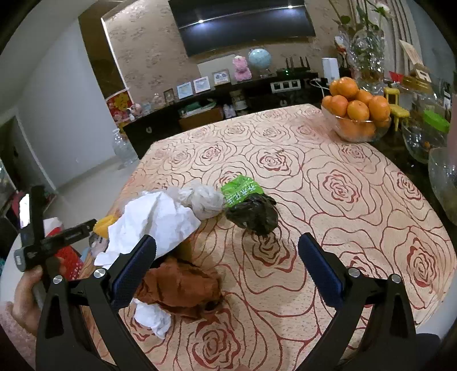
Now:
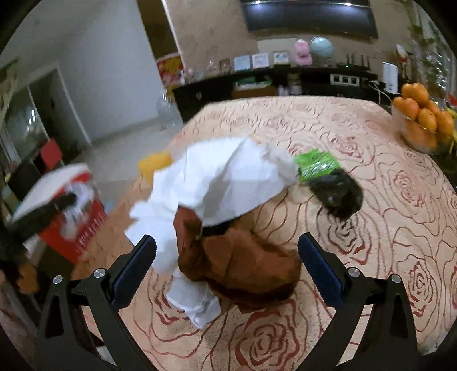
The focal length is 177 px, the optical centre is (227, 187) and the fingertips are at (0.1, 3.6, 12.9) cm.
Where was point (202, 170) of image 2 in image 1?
[134, 223]
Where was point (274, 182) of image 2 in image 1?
[190, 221]
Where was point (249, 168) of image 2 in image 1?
[167, 215]
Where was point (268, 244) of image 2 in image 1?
[194, 270]
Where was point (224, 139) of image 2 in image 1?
[147, 194]
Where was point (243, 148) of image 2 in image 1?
[161, 200]
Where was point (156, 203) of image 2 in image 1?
[111, 252]
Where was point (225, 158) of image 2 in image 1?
[147, 212]
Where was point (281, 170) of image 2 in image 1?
[205, 206]
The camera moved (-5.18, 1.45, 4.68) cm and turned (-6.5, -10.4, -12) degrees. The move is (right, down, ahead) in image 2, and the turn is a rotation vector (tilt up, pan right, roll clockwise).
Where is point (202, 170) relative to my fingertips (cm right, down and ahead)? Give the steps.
Same point in image 1: (134, 223)
Lens distortion: too large to triangulate
Depth by eye ≈ 14.1 cm
Right of the camera = (x − centre x) × depth ÷ focal length = (202 − 227) × 14.1 ÷ 177 = -2.0 cm
Down from the camera = (y − centre y) × depth ÷ focal length = (170 − 187) × 14.1 ÷ 177 = -1.4 cm
Offset = (right, down, depth) − fingertips = (-2.0, -1.4, 14.1) − (0.1, 3.6, 12.9) = (-2.1, -5.0, 1.2) cm
Between the fingers? no
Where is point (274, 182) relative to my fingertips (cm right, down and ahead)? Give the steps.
Same point in image 1: (190, 221)
Lens distortion: small
Corrected for the turn = (190, 221) rotated by (6.5, 10.4, 12) degrees = (219, 195)
Disparity in x = 219 − 274 = -55 px
Pixels from centre = 219 − 227 = -8 px
Depth = (focal length × move right − pixels from centre × move ahead) ÷ disparity = (177 × (-5.18) − (-8) × 4.68) ÷ (-55) = (-916.86 − (-37.44)) ÷ (-55) = -879.42 ÷ (-55) = 16.0 cm
Right of the camera ≈ 4.4 cm
Down from the camera ≈ -0.5 cm
Offset = (right, down, depth) − fingertips = (4.4, -0.5, 16.0) − (0.1, 3.6, 12.9) = (4.3, -4.1, 3.1) cm
Between the fingers? no
